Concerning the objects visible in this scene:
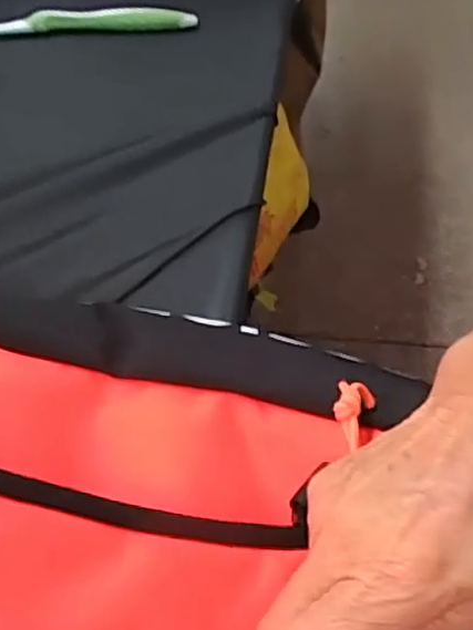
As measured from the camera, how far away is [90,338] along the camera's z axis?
1.060 ft

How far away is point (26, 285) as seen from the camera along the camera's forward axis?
0.378 m

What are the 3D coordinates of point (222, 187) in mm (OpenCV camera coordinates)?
(-8, -74, 422)

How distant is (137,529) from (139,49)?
1.288 ft

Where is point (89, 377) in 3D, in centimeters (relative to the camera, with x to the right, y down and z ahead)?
(-6.6, 2.8, 31.8)

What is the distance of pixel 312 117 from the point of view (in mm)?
1448

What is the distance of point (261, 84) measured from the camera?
1.764 ft

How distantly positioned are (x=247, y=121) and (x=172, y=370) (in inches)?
8.00

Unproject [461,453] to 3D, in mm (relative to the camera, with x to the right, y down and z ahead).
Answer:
(73, 45, 227)

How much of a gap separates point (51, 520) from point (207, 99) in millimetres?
380

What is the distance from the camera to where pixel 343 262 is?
1496mm

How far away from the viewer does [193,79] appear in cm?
53.8

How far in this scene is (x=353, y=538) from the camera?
21.4 cm

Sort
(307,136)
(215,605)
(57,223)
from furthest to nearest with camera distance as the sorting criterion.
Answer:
1. (307,136)
2. (57,223)
3. (215,605)

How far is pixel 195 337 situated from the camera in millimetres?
338

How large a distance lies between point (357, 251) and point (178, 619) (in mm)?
1295

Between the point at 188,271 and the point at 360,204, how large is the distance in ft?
3.590

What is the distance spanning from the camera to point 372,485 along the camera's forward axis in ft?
0.749

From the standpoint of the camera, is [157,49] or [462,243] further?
[462,243]

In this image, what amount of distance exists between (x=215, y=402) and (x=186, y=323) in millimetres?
45

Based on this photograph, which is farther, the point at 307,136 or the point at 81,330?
the point at 307,136

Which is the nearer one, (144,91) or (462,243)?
(144,91)

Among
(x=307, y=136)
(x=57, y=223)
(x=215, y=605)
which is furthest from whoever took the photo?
(x=307, y=136)
